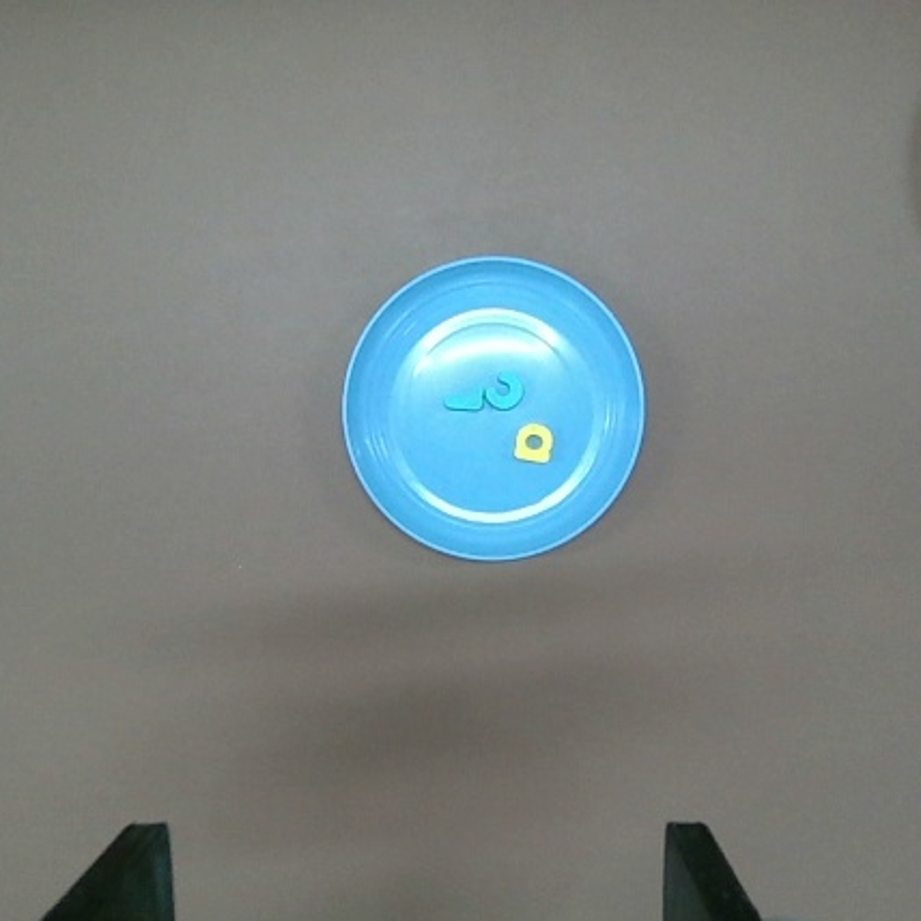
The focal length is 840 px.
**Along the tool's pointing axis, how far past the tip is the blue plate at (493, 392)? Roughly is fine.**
0.41 m

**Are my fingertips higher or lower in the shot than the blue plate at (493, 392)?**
lower

